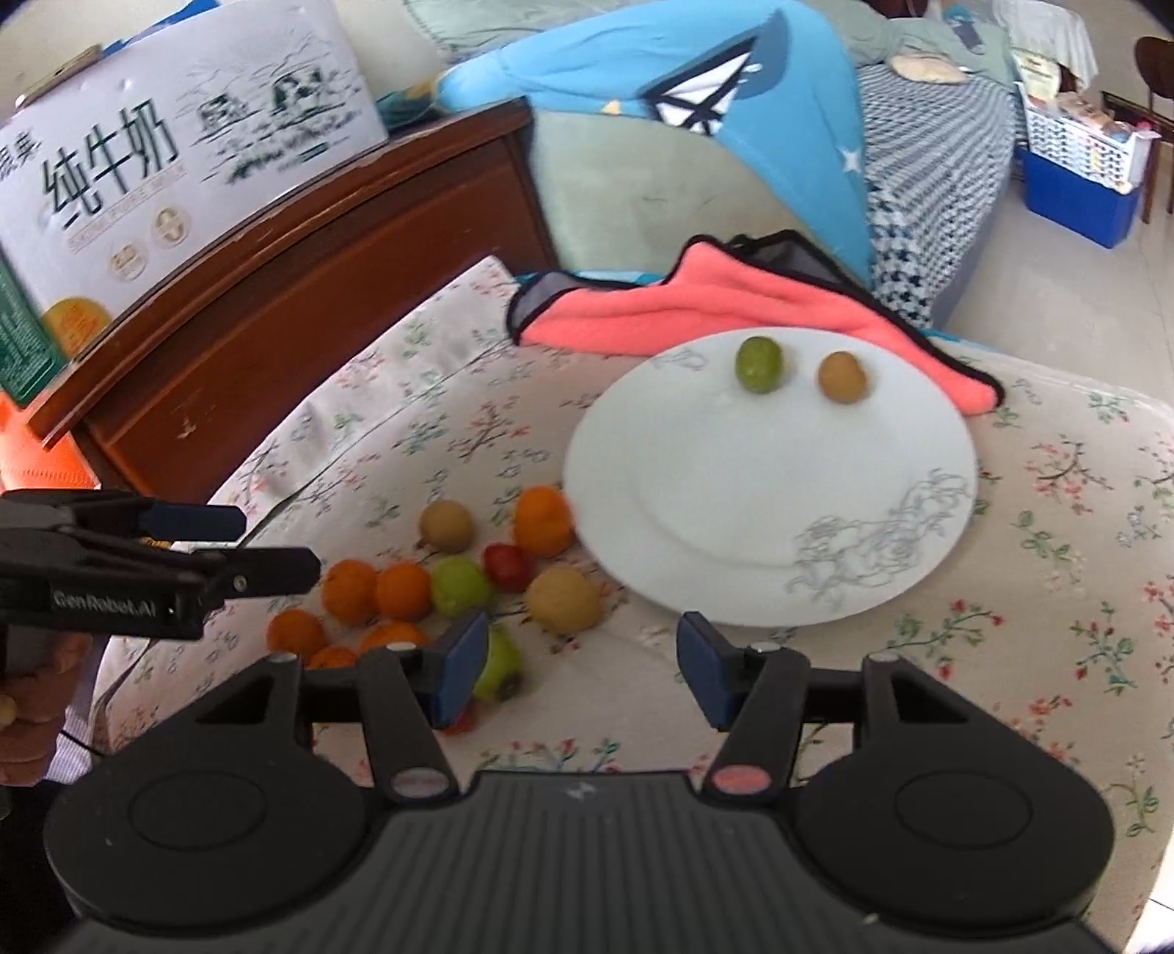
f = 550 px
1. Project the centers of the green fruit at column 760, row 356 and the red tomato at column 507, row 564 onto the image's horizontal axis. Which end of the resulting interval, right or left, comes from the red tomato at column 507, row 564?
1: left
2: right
1
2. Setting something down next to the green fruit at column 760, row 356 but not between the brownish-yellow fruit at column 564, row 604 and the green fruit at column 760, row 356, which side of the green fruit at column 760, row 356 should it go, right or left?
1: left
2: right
2
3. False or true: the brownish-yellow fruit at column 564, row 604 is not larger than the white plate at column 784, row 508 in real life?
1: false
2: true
2
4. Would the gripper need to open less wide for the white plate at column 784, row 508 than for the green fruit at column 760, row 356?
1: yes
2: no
2
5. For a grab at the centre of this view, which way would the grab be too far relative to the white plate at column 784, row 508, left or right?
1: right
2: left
2
